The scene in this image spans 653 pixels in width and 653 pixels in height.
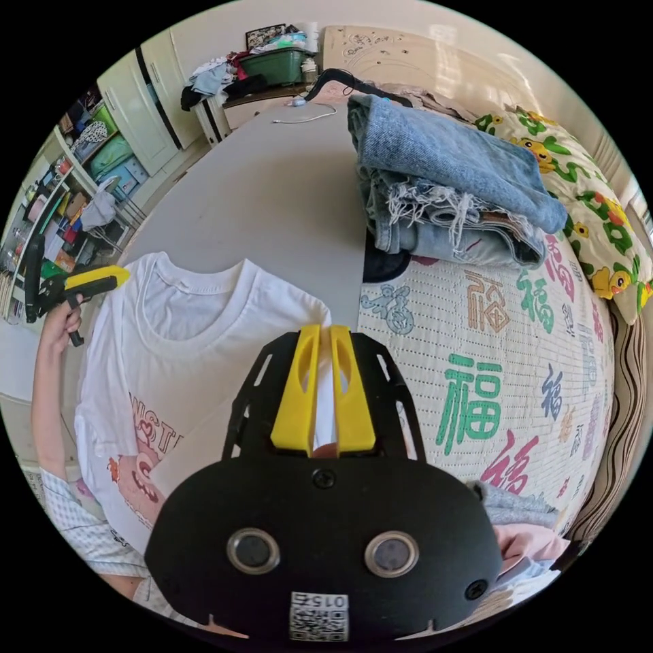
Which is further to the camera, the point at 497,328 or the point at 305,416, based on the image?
the point at 497,328

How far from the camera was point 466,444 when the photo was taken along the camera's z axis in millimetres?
169

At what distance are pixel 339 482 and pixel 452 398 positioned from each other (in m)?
0.202

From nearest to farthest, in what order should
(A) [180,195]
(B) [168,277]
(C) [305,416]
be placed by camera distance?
(C) [305,416], (B) [168,277], (A) [180,195]

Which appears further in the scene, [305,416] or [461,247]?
[461,247]

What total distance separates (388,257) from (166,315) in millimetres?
306

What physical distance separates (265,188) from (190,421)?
0.377m

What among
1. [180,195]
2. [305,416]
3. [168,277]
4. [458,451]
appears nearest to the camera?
[305,416]

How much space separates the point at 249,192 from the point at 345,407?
37.7cm

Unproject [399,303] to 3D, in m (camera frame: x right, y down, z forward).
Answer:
(0.085, -0.034, 0.217)

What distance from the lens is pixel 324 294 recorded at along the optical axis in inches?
8.43

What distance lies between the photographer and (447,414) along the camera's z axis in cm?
18.1

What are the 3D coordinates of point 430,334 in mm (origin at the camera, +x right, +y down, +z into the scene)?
(120, 3, 205)

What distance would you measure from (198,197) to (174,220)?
0.068 metres

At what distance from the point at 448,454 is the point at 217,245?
0.414 m

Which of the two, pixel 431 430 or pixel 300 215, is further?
pixel 300 215

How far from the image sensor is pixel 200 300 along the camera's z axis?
8.26 inches

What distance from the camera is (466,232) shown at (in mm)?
172

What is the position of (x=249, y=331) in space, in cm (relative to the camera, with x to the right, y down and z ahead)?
(-8.5, -0.1, 19.6)

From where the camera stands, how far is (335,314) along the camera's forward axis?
0.207 meters

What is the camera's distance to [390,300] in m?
0.218

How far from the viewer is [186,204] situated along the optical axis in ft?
0.926

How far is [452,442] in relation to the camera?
0.171m
